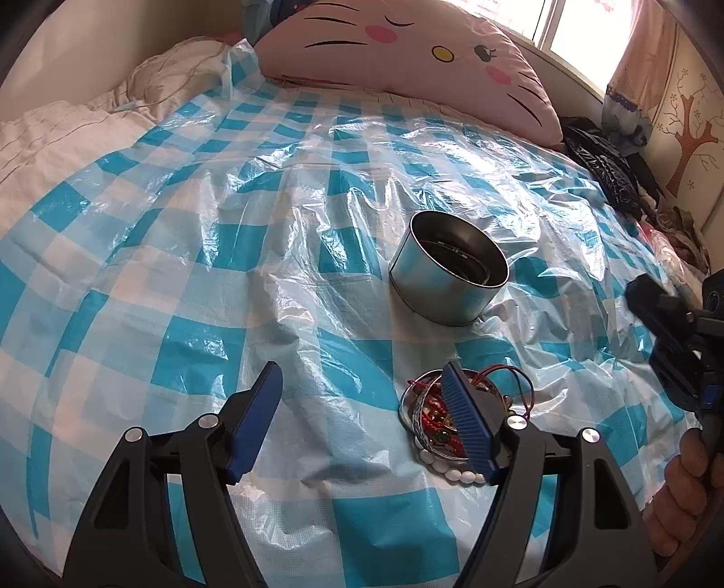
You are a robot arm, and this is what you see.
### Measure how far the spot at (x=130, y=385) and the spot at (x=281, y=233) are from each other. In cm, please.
17.5 cm

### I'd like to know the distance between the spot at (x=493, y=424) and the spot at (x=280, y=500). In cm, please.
10.5 cm

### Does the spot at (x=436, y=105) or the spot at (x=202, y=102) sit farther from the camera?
the spot at (x=436, y=105)

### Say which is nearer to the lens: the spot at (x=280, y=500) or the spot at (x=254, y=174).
the spot at (x=280, y=500)

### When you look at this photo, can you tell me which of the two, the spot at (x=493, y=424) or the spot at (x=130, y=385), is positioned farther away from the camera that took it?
the spot at (x=130, y=385)

